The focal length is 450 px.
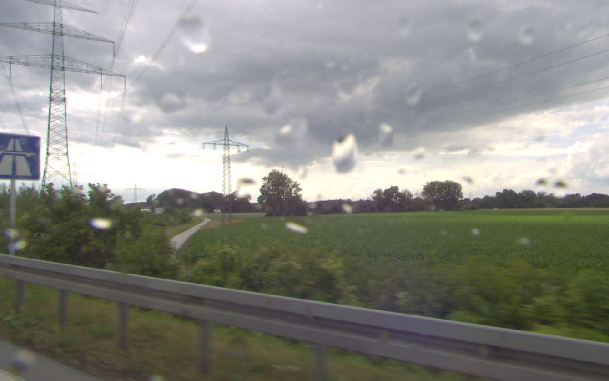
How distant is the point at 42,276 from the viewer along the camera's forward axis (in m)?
5.96

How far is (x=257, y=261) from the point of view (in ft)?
34.9

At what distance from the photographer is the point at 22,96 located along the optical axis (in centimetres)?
923

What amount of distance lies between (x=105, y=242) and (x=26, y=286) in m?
5.15

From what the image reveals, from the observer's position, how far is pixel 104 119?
9606 millimetres

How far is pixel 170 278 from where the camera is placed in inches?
383

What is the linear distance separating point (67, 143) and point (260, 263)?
4643 millimetres

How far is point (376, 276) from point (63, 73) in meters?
19.1

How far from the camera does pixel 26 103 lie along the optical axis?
925 cm

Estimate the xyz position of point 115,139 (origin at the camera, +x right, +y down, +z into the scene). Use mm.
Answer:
(-3891, -1003, 9688)

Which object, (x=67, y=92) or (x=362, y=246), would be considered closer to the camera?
(x=67, y=92)

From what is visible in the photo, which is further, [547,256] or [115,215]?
[547,256]

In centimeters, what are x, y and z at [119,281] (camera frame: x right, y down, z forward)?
(-383, 182, 977)

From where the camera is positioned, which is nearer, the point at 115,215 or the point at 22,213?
the point at 22,213

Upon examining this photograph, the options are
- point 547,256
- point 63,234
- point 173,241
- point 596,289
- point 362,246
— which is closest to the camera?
point 173,241

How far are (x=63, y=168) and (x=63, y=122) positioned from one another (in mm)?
888

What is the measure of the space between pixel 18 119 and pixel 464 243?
43.4 meters

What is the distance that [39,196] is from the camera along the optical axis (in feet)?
30.7

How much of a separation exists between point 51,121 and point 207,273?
4.44 metres

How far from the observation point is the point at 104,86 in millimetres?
9510

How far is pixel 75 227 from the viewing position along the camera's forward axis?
37.7ft

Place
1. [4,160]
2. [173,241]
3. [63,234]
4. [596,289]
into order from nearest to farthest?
[4,160], [173,241], [63,234], [596,289]

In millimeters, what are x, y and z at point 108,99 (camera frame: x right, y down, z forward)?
(-4000, -1786, 9594)
